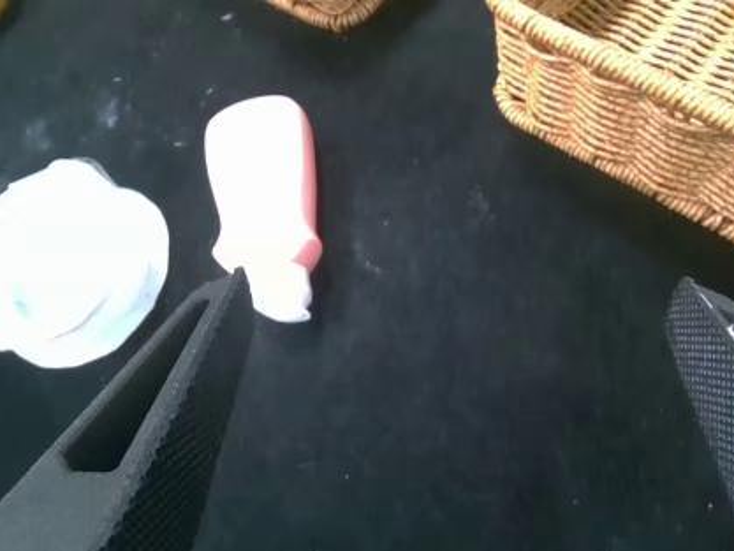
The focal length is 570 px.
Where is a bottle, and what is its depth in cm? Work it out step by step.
Pixel: (257, 132)
Edge pixels: (219, 214), (315, 206)
Span in the image = sqrt((315 - 219)**2 + (214 - 206)**2) = 96 px
True span ~ 4.8 cm
Depth = focal length * true span / span in the image = 570 * 4.8 / 96 = 28.5 cm
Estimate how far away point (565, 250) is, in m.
0.260
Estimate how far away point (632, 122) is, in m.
0.229
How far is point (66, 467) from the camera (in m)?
0.080
